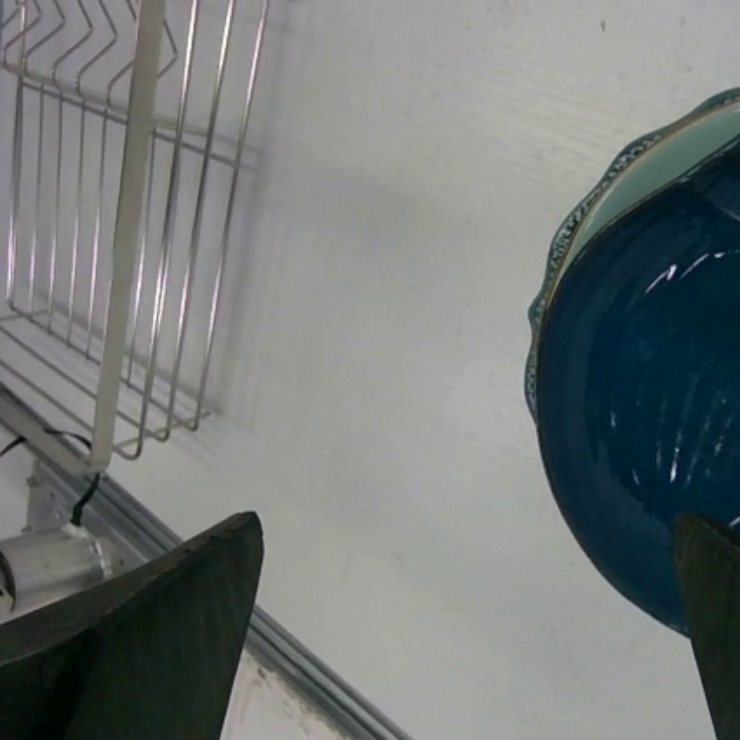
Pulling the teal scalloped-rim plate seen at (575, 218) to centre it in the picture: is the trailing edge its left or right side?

right

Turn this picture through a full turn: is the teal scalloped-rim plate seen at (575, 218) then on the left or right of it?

right

